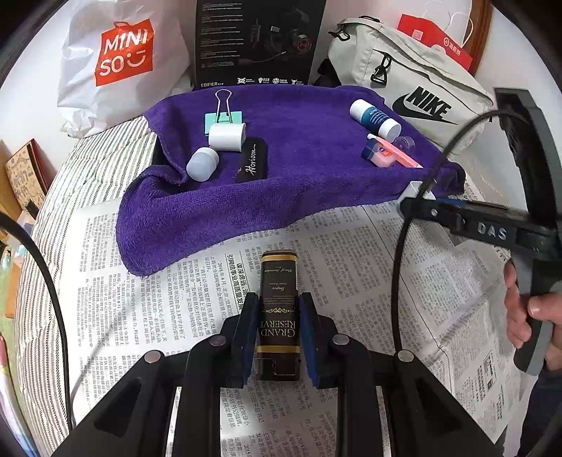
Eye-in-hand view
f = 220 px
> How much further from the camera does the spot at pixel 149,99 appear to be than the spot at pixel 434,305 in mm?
Depth difference is 92 mm.
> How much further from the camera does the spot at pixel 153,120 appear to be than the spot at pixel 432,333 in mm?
Depth difference is 52 mm.
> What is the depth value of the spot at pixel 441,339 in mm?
It's roughly 118 mm from the lens.
